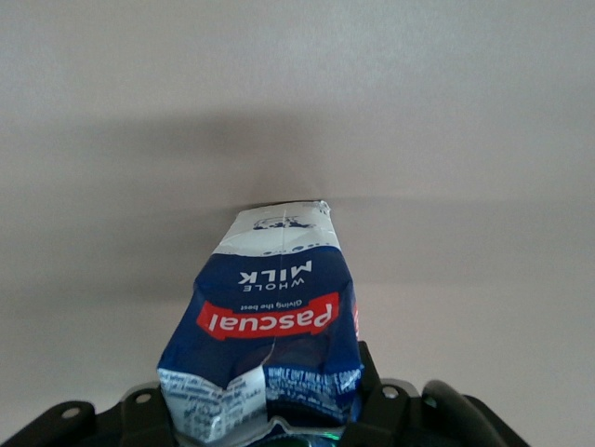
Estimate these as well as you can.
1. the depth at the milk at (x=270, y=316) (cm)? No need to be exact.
13 cm
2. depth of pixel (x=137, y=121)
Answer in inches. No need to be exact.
11 in
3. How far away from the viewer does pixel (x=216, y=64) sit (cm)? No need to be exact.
26 cm
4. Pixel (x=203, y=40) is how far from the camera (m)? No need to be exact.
0.25 m
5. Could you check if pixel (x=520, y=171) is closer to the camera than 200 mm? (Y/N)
N
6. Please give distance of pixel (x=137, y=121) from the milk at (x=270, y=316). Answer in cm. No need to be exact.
21 cm
